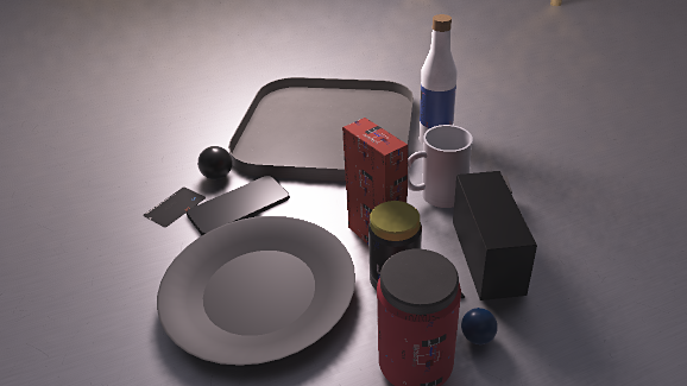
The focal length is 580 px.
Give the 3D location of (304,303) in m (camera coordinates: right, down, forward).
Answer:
(-0.050, 0.143, 0.767)

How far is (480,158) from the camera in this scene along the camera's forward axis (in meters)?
1.003

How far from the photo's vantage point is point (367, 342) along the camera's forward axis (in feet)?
2.359

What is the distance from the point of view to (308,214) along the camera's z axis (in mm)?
911

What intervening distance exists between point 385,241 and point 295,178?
0.314m

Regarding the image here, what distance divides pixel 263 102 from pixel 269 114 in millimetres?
51

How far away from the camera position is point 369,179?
2.525ft

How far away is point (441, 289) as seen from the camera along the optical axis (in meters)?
0.586

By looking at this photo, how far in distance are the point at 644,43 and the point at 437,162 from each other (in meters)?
0.790

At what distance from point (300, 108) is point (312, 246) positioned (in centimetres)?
40.5

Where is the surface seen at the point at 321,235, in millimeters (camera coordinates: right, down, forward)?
(-31, 61, 844)

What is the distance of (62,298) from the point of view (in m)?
0.802

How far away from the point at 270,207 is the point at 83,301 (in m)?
0.291

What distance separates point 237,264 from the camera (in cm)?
82.9

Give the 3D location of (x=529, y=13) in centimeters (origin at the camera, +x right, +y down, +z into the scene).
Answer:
(48.5, -46.7, 148.9)

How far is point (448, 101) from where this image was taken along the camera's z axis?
0.977 m

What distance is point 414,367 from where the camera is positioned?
62.8 centimetres

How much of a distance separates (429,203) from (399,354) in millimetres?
339
